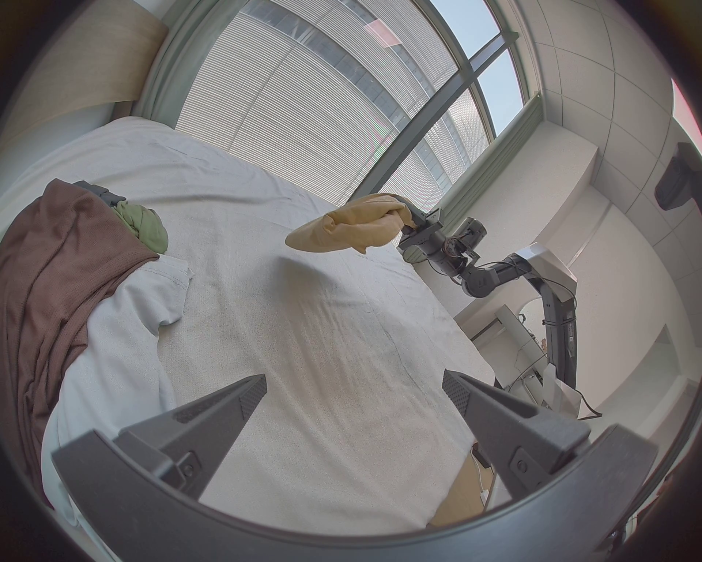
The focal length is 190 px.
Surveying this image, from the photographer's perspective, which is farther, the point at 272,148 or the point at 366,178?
the point at 366,178

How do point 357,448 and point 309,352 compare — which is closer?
point 357,448

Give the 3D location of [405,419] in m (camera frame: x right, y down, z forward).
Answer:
(0.108, 0.271, 0.314)

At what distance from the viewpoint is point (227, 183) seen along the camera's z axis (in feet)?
1.698

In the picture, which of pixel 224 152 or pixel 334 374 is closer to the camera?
pixel 334 374

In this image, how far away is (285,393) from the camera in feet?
0.751

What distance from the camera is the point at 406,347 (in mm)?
506

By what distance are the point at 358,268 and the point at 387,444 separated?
553 mm

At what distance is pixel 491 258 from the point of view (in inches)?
65.68

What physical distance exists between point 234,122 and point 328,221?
1.116 meters

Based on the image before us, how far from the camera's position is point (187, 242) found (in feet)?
0.920

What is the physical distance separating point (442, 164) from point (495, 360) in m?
2.457

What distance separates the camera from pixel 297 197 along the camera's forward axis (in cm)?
88.8

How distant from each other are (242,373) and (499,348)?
2.880 m

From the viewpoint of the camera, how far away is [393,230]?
0.266 meters

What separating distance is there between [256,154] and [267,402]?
1246mm

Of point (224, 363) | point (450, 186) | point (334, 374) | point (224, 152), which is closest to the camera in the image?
point (224, 363)

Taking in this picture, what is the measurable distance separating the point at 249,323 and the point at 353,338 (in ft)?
0.723

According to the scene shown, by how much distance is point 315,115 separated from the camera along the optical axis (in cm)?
91.2

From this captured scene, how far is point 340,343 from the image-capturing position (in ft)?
1.209

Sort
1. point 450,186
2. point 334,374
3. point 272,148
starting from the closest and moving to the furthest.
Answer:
point 334,374, point 272,148, point 450,186

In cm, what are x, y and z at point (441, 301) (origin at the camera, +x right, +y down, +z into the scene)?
(100.5, 21.8, 196.1)

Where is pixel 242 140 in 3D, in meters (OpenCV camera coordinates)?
(-0.615, -0.803, 0.831)
